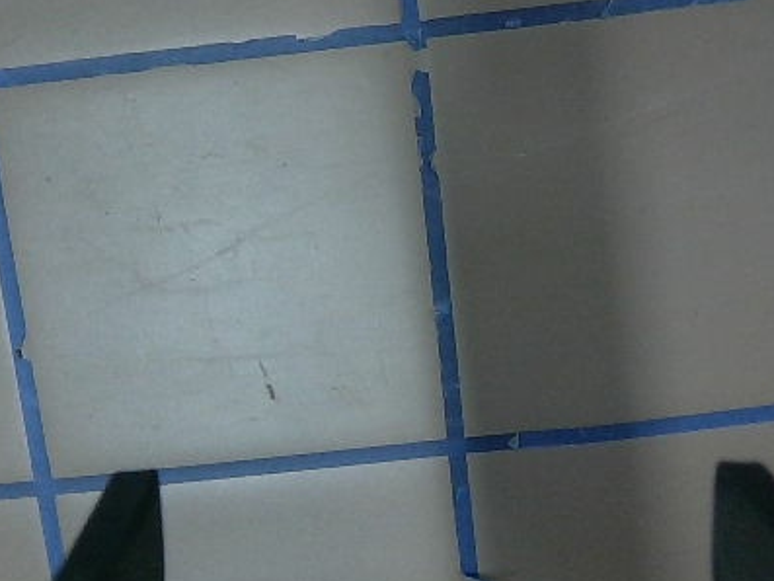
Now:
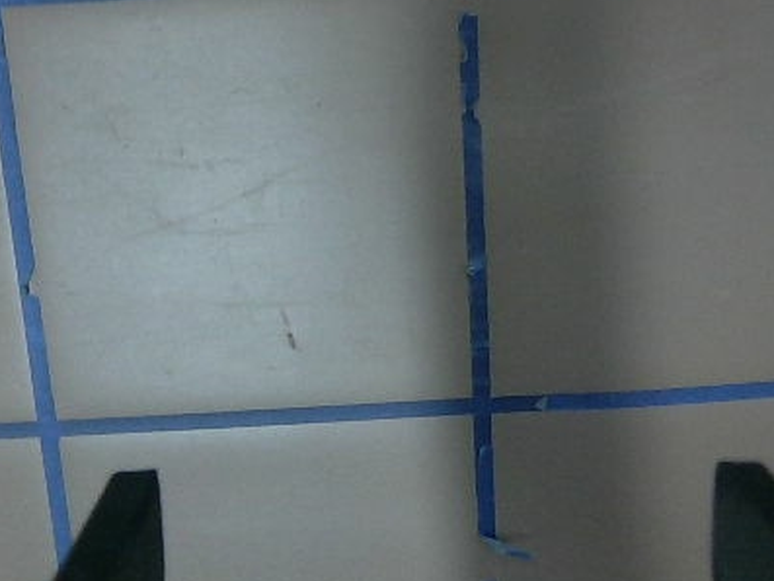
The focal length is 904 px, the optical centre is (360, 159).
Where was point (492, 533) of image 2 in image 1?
[474, 572]
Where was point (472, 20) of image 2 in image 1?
[424, 77]
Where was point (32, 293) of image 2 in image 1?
[24, 357]
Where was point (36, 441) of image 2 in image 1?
[33, 500]
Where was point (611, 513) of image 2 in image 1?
[592, 547]
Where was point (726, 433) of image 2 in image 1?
[698, 462]
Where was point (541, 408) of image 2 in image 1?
[513, 446]
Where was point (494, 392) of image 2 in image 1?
[467, 432]
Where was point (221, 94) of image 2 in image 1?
[192, 159]
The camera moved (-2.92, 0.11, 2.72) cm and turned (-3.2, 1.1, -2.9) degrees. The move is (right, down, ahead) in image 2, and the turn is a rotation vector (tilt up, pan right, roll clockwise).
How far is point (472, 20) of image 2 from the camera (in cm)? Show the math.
Same point in image 1: (424, 77)
Lens distortion: small
Without the rotation = (424, 77) rotated by (3.2, -1.1, 2.9) degrees = (412, 29)
Shift in x = 412 - 472 = -60 px
Pixels from centre = 412 - 360 = 52 px
Depth = (focal length · move right - pixels from centre · move ahead) / shift = (904 · (-2.92) - 52 · 2.72) / (-60) = (-2639.68 - 141.44) / (-60) = -2781.12 / (-60) = 46.4 cm
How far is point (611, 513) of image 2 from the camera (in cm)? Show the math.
Same point in image 1: (592, 547)
Lens distortion: small
Without the rotation = (592, 547) rotated by (3.2, -1.1, 2.9) degrees = (551, 497)
Shift in x = 551 - 611 = -60 px
Pixels from centre = 551 - 360 = 191 px
Depth = (focal length · move right - pixels from centre · move ahead) / shift = (904 · (-2.92) - 191 · 2.72) / (-60) = (-2639.68 - 519.52) / (-60) = -3159.2 / (-60) = 52.7 cm
